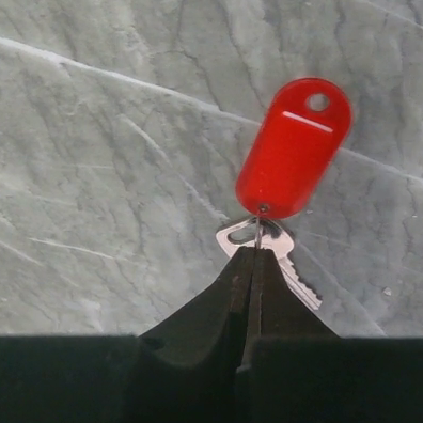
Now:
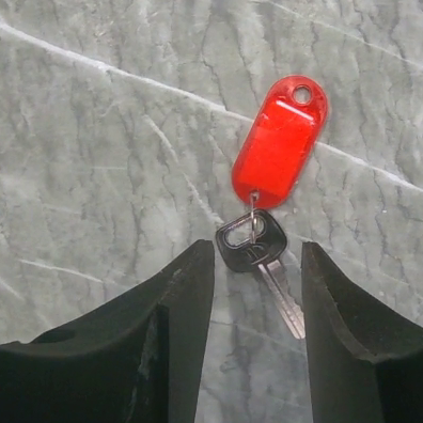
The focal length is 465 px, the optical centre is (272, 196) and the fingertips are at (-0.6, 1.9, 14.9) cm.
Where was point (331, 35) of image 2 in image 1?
[365, 15]
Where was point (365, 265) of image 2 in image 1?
[385, 259]
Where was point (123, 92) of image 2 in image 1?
[88, 88]
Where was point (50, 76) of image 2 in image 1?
out of view
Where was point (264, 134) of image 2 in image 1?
[271, 148]
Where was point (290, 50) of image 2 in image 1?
[303, 36]
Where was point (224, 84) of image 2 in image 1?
[214, 80]
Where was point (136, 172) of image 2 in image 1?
[124, 171]
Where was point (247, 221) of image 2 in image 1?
[255, 222]
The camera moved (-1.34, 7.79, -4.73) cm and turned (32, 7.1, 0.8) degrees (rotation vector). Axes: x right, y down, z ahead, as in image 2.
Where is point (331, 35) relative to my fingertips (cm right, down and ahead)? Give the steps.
Same point in image 1: (365, 15)
Lens distortion: small
Without the rotation = (365, 15) rotated by (-32, -7.1, -0.8) degrees = (301, 284)
Parallax in y = 284 - 35 = 249 px
Pixels from centre = 284 - 196 = 88 px
Depth = (focal length * move down - pixels from centre * move ahead) / parallax = (465 * 7.79 - 88 * (-4.73)) / 249 = (3622.35 - (-416.24)) / 249 = 4038.59 / 249 = 16.2 cm
Right of the camera = (x - centre x) * depth / focal length = (331 - 272) * 16.2 / 465 = 2.1 cm
Down from the camera = (y - centre y) * depth / focal length = (35 - 196) * 16.2 / 465 = -5.6 cm
From the fingertips = (right, down, depth) - fingertips = (2.1, -5.6, 16.2) - (-0.6, 1.9, 14.9) = (2.7, -7.5, 1.3) cm
Between the fingers? no
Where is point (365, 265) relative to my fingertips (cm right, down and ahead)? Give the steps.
Same point in image 1: (385, 259)
Lens distortion: small
Without the rotation = (385, 259) rotated by (-32, -7.1, -0.8) degrees = (350, 574)
Parallax in y = 574 - 265 = 309 px
Pixels from centre = 574 - 196 = 378 px
Depth = (focal length * move down - pixels from centre * move ahead) / parallax = (465 * 7.79 - 378 * (-4.73)) / 309 = (3622.35 - (-1787.94)) / 309 = 5410.29 / 309 = 17.5 cm
Right of the camera = (x - centre x) * depth / focal length = (365 - 272) * 17.5 / 465 = 3.5 cm
Down from the camera = (y - centre y) * depth / focal length = (265 - 196) * 17.5 / 465 = 2.6 cm
From the fingertips = (right, down, depth) - fingertips = (3.5, 2.6, 17.5) - (-0.6, 1.9, 14.9) = (4.1, 0.7, 2.6) cm
Between the fingers? no
